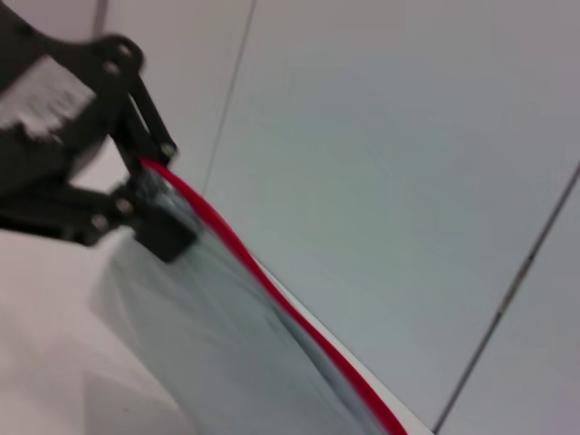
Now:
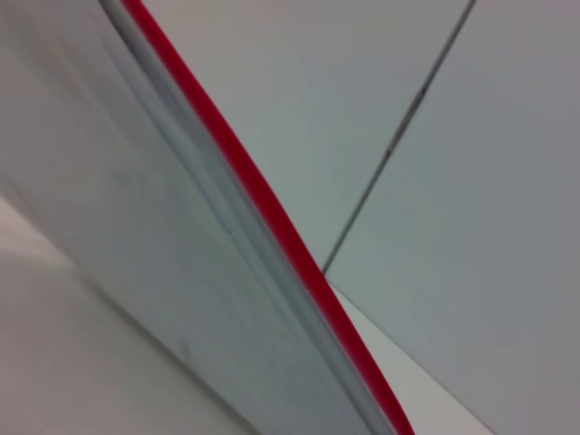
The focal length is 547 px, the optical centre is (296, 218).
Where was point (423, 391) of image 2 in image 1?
out of view
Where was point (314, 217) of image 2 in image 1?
[427, 373]
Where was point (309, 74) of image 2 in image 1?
[416, 236]
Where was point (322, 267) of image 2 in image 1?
[437, 425]
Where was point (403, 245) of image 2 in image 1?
[524, 409]
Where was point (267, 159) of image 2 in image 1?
[376, 311]
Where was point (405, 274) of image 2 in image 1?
out of view
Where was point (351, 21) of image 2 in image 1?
[455, 191]
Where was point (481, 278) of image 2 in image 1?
out of view
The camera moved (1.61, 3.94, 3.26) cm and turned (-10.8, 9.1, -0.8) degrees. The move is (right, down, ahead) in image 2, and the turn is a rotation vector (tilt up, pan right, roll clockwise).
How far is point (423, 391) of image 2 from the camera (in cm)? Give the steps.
In image 1: out of view, so can't triangulate
Depth ~ 39.3 cm
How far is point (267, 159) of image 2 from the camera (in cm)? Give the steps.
In image 1: (376, 311)
Lens distortion: small
Corrected for the turn = (376, 311) rotated by (10.8, -9.1, 0.8) degrees = (287, 207)
Parallax in y = 207 - 159 = 48 px
Pixels from centre = 207 - 218 = -11 px
Depth = (focal length * move down - pixels from centre * move ahead) / parallax = (547 * 3.94 - (-11) * 3.26) / 48 = (2155.18 - (-35.86)) / 48 = 2191.04 / 48 = 45.6 cm
